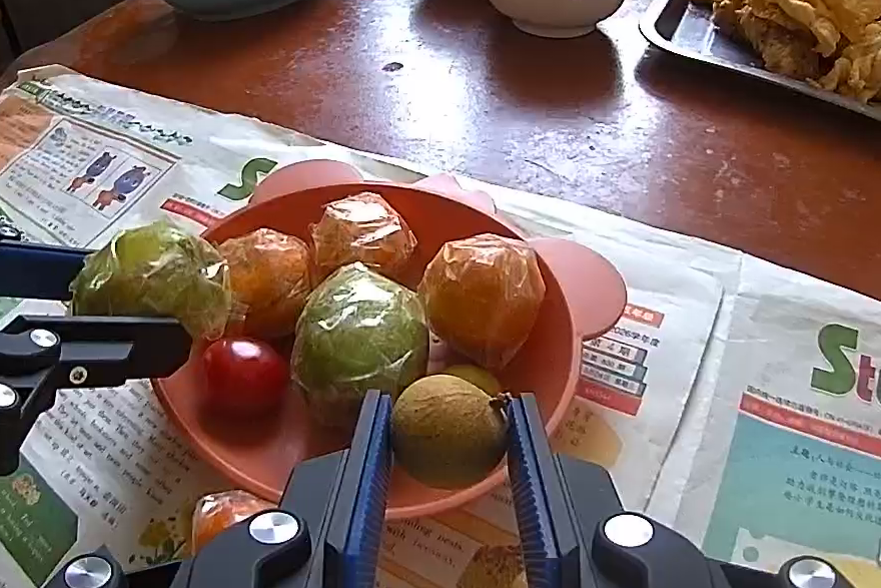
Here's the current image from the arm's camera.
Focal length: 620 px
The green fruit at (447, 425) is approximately 0.9 inches in width.
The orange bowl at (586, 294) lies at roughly 8.2 inches from the camera.
